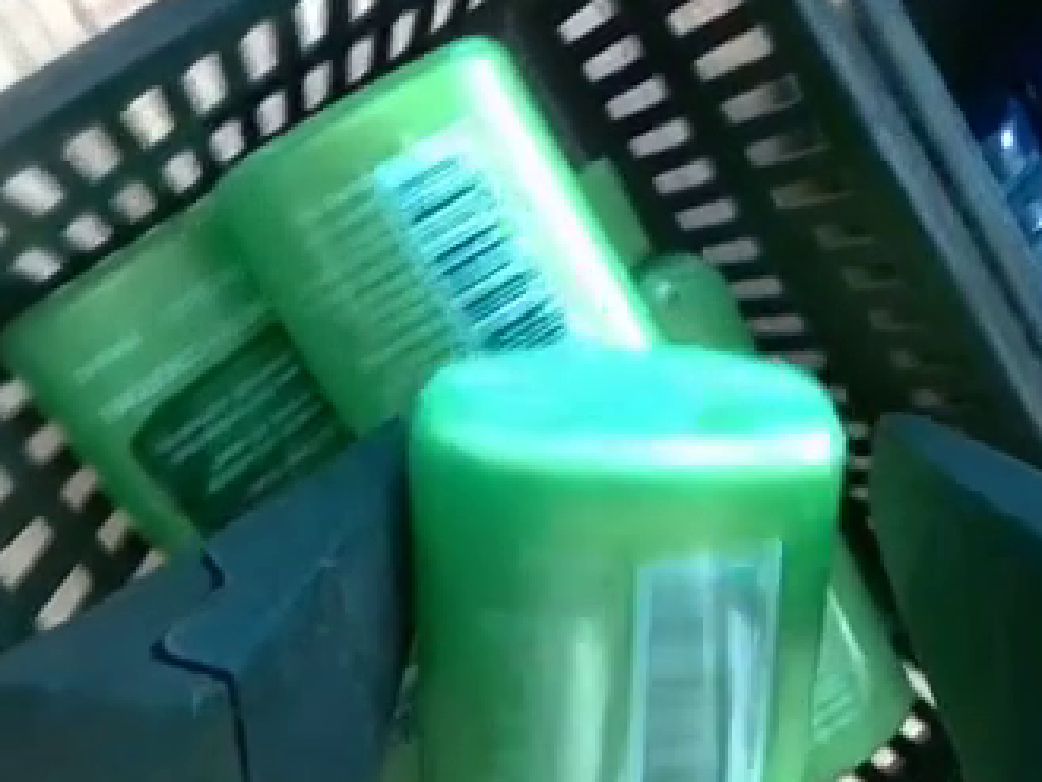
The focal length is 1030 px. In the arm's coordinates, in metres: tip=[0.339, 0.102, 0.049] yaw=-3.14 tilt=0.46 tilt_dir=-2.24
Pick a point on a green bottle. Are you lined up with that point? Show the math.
Green bottle: pixel (625, 470)
Spot straight below the gripper: (671, 448)
Offset right in the picture ~ -0.015 m
Offset up in the picture ~ 0.004 m
Picture right, in the arm's axes = (cos(yaw), sin(yaw)) = (cos(-3.14), sin(-3.14)) = (-1.000, -0.002)
Picture up, in the arm's axes = (-sin(yaw), cos(yaw)) = (0.002, -1.000)
Move = offset right * picture right + offset up * picture up = -0.015 * (-1.000, -0.002) + 0.004 * (0.002, -1.000) = (0.015, -0.004) m
New position = tip + move = (0.339, 0.102) + (0.015, -0.004) = (0.354, 0.098) m
Distance to move = sqrt(0.015**2 + (-0.004)**2) = 0.016 m
Lined up (within 0.02 m)? 0.016 < 0.02, so yes
